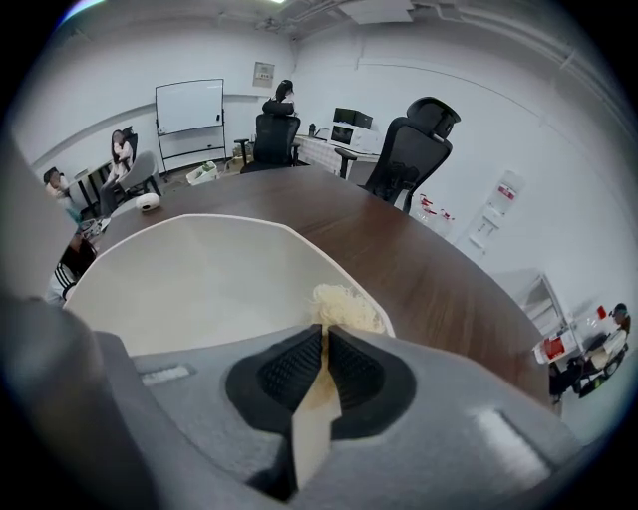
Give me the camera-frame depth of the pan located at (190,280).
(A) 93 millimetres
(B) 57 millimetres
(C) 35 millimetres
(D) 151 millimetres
(D)
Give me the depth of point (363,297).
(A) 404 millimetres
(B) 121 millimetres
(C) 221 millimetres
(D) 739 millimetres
(B)
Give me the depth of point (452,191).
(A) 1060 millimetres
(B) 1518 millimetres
(B)
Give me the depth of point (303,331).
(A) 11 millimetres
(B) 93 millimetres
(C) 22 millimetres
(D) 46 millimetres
(B)
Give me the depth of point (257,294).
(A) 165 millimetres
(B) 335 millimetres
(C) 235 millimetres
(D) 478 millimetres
(A)
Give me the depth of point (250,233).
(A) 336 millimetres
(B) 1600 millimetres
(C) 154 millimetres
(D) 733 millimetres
(C)
